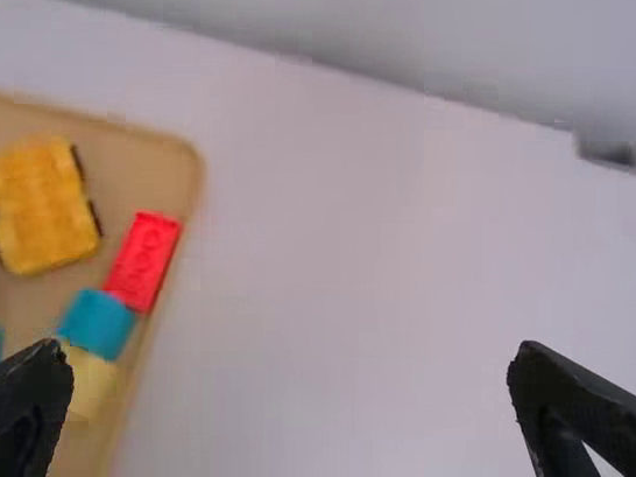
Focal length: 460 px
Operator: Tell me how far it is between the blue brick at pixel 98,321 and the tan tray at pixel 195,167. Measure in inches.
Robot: 5.6 in
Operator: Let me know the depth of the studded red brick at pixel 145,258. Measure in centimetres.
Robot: 30.9 cm
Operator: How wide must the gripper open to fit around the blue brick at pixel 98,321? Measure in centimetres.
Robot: 4.1 cm
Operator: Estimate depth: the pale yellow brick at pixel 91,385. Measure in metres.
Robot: 0.266 m
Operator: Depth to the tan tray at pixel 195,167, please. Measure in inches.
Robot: 14.3 in
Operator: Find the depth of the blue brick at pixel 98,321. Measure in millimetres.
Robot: 269 mm
